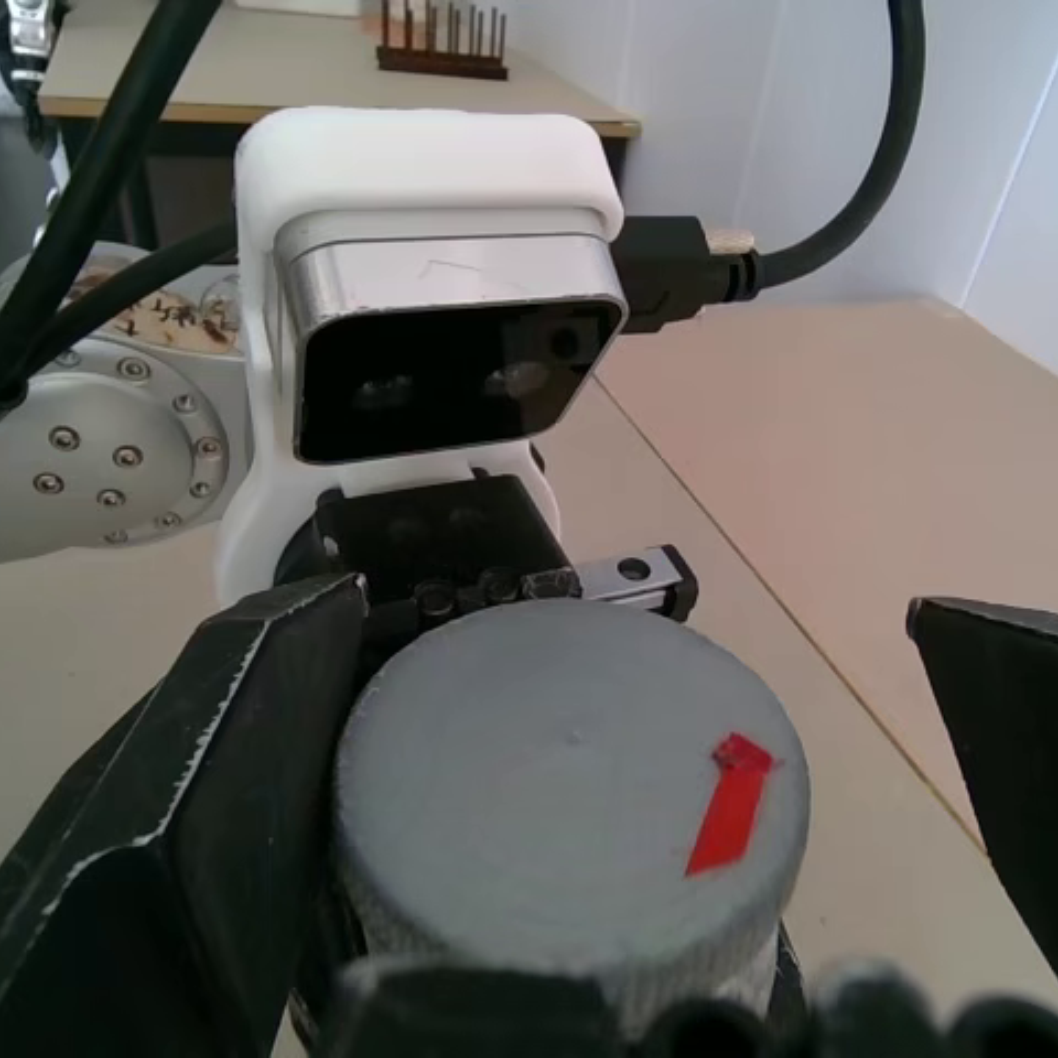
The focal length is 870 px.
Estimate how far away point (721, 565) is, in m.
0.458
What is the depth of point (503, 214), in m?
0.104
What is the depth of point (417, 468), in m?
0.145
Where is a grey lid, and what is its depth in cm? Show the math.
Pixel: (530, 772)
Opposite edges: (339, 746), (804, 837)
Size in the image = sqrt((804 - 339)^2 + (837 - 746)^2) = 474 px
Real size ≈ 4.3 cm
Depth = focal length * real size / size in the image = 870 * 4.3 / 474 = 7.9 cm
